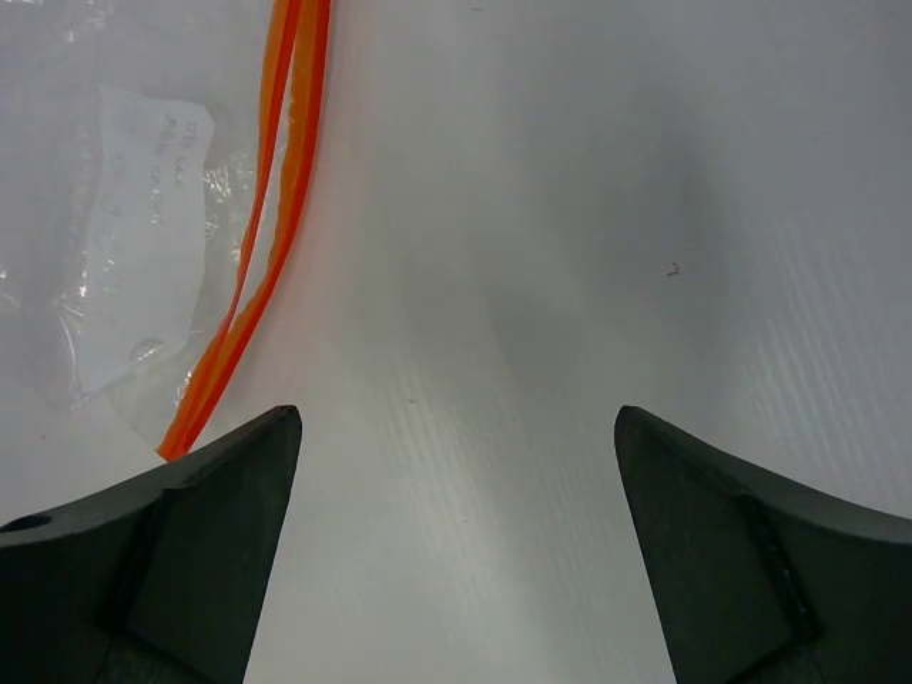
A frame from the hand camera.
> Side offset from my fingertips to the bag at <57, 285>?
20.7 centimeters left, approximately.
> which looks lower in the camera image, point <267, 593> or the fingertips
Point <267, 593> is lower in the camera image.
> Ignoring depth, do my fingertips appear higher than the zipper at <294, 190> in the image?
No.
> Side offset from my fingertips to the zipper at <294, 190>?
7.0 centimeters left, approximately.
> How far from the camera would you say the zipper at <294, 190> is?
It's roughly 24.0 centimeters from the lens.
